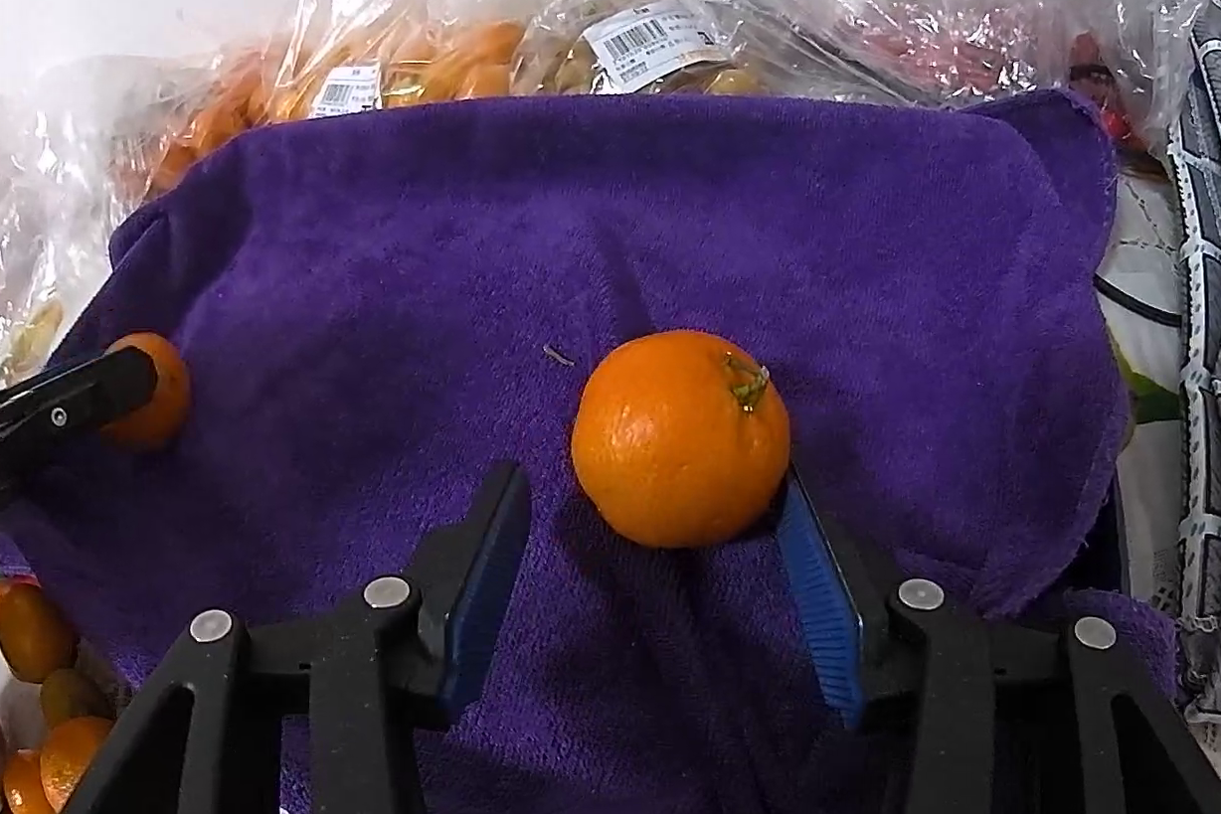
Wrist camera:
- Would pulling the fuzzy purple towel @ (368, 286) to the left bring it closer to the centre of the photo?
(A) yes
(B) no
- B
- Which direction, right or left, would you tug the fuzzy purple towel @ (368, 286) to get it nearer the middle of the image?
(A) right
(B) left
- A
